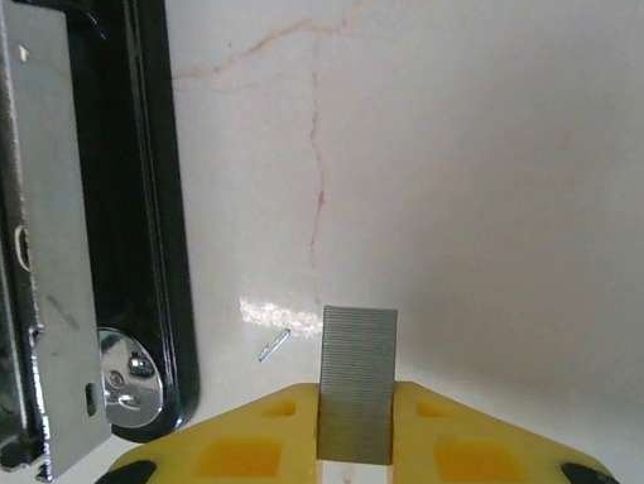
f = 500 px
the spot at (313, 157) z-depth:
4 inches
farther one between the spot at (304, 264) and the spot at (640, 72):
the spot at (304, 264)
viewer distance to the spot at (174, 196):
5 inches
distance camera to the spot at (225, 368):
5 inches
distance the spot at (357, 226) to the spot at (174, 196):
2 inches
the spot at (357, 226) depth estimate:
4 inches
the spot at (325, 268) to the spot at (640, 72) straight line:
3 inches
